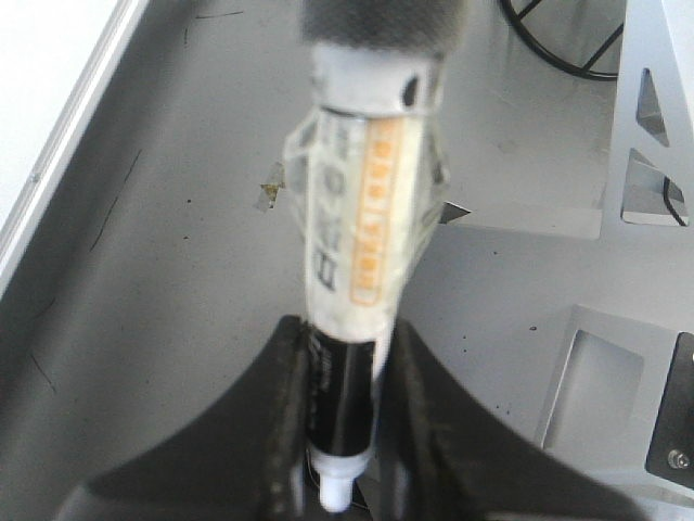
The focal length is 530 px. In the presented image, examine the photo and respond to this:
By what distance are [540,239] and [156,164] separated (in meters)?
0.671

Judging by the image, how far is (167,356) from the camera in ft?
2.980

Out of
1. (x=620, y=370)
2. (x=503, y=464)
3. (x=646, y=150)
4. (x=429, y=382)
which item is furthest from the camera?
(x=620, y=370)

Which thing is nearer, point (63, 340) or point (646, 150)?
point (646, 150)

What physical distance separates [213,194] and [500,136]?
56.5cm

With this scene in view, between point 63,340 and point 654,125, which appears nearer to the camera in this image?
point 654,125

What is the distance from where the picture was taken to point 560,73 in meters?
1.088

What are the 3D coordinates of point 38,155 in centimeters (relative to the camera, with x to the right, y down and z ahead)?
(-17.8, -4.6, 30.9)

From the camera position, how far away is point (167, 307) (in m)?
0.917

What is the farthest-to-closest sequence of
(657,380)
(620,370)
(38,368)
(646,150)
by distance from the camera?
(38,368) → (620,370) → (646,150) → (657,380)

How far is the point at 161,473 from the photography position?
0.061 m

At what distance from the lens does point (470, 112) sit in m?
1.049

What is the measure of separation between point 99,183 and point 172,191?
0.396 ft

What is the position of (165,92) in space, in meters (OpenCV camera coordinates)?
(-0.326, -0.256, 0.955)

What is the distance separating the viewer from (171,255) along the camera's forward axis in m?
0.928

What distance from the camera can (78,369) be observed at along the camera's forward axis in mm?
883

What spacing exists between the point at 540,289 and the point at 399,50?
1.662 feet

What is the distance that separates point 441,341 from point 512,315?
118 millimetres

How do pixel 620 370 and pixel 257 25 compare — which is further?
pixel 257 25

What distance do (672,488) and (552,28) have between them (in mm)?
995

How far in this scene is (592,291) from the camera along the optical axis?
47.4 cm

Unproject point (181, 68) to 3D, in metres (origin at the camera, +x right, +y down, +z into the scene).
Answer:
(-0.300, -0.302, 0.965)

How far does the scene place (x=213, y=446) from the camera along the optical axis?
69 mm
